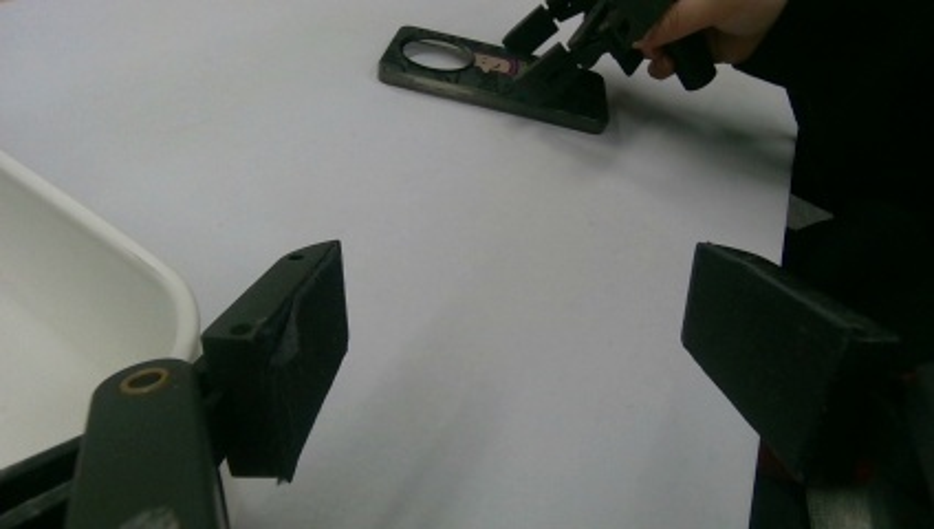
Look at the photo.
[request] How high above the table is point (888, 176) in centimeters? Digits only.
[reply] 2.3
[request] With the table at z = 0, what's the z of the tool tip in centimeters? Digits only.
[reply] 8.3
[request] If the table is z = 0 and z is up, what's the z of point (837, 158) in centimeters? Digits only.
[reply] 1.8
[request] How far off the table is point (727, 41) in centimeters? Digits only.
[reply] 6.3
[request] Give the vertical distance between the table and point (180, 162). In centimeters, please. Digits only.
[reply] 0.0
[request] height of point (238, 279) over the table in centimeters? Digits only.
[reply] 0.0
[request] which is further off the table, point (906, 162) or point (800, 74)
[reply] point (800, 74)
